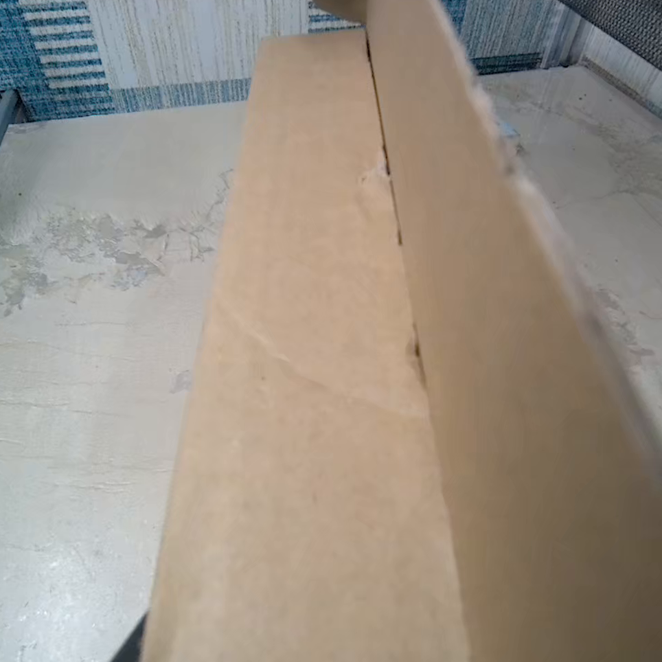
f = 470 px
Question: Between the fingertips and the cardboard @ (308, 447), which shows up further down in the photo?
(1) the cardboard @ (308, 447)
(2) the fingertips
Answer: 2

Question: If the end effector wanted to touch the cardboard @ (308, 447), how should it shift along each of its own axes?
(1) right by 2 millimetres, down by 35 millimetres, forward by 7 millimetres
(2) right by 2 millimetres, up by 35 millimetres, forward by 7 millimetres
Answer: 2

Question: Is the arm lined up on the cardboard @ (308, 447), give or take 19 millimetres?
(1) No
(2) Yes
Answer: 1

